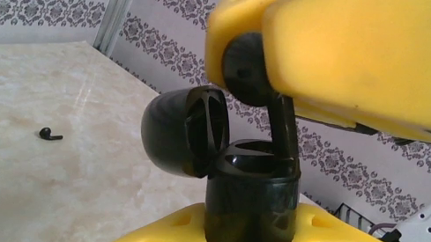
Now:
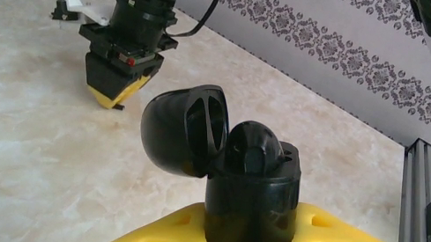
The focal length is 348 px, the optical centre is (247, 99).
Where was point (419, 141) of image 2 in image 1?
[344, 206]
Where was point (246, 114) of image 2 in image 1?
hidden
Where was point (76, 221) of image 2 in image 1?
out of view
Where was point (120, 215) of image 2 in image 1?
out of view
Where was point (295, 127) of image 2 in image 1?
hidden
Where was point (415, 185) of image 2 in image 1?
out of view
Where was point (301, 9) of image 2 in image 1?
hidden
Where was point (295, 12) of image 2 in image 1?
hidden
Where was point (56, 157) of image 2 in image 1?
out of view
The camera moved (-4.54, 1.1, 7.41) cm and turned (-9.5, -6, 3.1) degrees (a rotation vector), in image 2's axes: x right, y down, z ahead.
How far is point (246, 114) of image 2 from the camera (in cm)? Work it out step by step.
In image 1: hidden, so can't triangulate
Depth by eye ~ 53.5 cm
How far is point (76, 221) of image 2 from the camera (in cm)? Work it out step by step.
In image 1: out of view, so can't triangulate
Depth by eye ~ 29.5 cm
